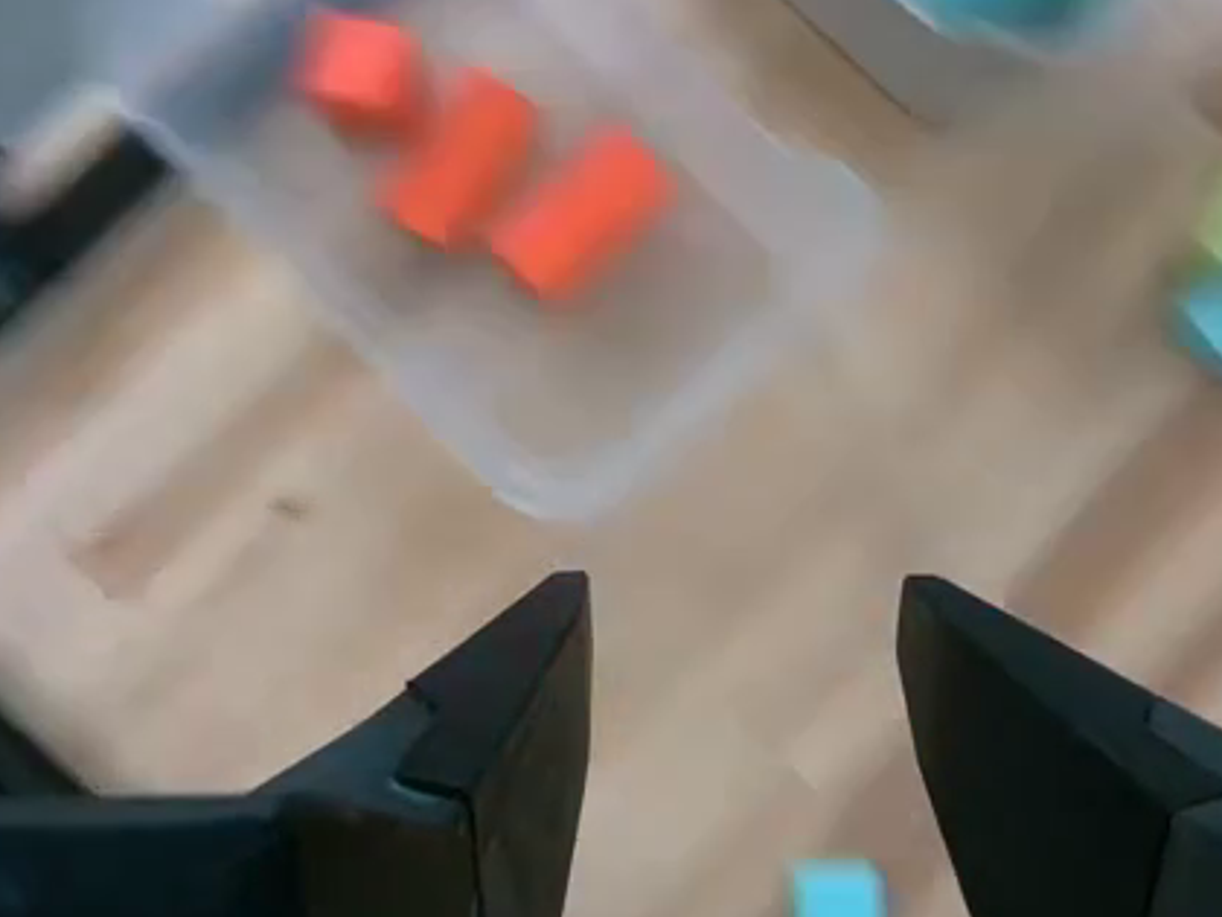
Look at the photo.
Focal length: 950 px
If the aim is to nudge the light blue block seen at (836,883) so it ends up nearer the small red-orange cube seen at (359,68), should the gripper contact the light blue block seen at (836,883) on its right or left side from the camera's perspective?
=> right
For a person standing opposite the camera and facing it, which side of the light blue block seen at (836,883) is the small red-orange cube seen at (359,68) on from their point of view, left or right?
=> right
